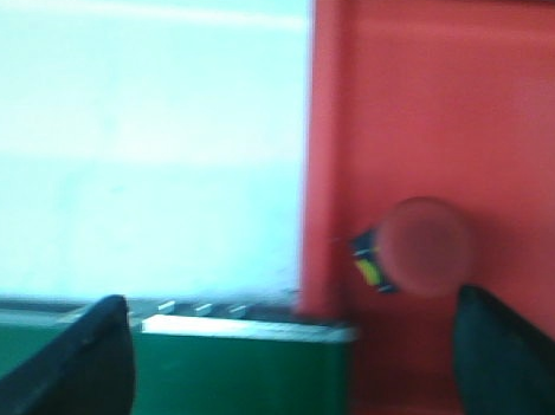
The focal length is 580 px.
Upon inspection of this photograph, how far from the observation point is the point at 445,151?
296mm

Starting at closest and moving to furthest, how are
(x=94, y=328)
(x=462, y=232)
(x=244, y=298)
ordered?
(x=94, y=328) < (x=462, y=232) < (x=244, y=298)

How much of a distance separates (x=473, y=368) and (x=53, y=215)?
0.793 feet

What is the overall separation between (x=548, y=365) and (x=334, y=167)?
19.0 centimetres

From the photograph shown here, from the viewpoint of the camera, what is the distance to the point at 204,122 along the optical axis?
303 mm

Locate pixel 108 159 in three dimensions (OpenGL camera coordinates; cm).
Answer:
(-8.7, 2.5, -30.0)

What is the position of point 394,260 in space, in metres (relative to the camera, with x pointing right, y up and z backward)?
(0.044, -0.020, -0.220)

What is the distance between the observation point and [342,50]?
0.279m

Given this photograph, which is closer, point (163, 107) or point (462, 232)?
point (462, 232)

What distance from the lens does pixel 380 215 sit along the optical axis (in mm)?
293

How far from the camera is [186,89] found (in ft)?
1.002

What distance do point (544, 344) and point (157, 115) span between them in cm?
24.7

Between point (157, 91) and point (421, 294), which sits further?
point (157, 91)

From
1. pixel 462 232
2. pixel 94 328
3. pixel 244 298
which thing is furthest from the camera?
pixel 244 298

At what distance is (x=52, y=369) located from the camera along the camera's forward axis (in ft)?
0.284

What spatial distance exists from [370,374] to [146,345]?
11.5 centimetres

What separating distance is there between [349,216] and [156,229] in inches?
3.81

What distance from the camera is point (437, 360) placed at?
0.936ft

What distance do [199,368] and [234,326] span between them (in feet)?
0.065

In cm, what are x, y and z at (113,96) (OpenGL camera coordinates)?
(-8.6, 5.8, -30.5)

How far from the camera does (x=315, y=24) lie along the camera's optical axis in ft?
0.901

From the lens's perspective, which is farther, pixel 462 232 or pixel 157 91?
pixel 157 91

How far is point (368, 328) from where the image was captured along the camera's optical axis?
0.286 meters
